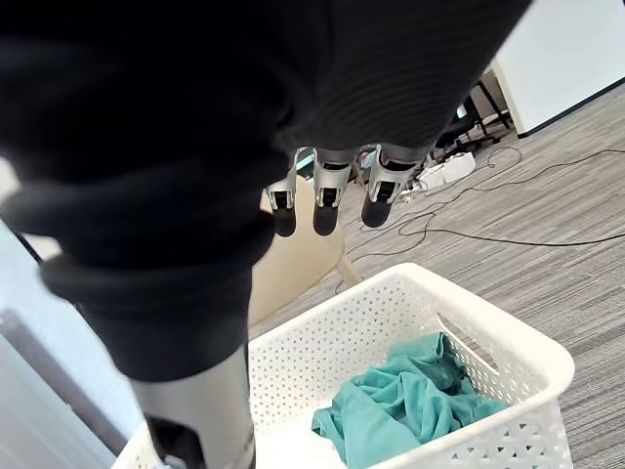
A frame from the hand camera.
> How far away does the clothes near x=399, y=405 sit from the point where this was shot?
~0.27m.
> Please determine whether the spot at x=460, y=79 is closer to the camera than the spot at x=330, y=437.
Yes.
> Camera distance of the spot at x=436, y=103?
~0.06m.
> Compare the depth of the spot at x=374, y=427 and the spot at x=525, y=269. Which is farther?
The spot at x=525, y=269.
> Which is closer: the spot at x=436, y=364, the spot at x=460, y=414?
The spot at x=460, y=414.
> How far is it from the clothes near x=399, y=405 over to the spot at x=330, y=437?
~0.09m.
